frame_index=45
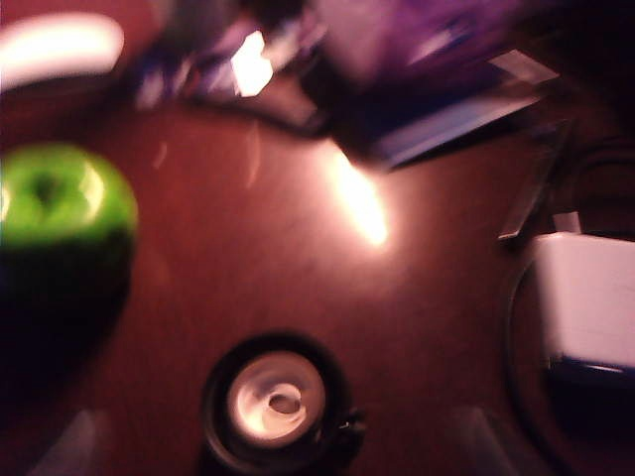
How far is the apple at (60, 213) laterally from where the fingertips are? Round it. 0.11 meters to the left.
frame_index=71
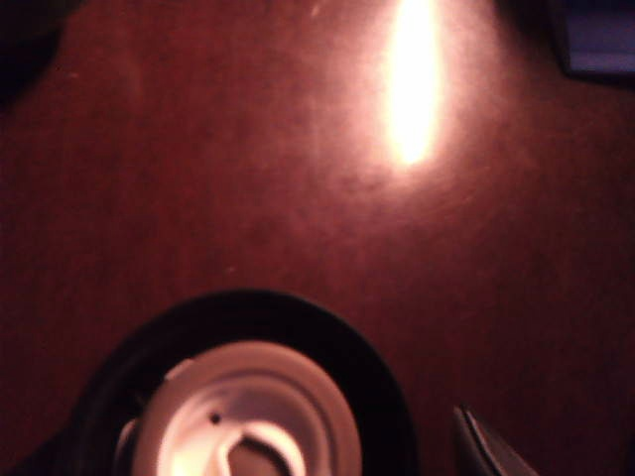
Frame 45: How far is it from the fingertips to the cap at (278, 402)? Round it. 0.10 meters.
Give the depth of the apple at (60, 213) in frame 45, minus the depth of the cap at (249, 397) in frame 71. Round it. 0.12 meters.
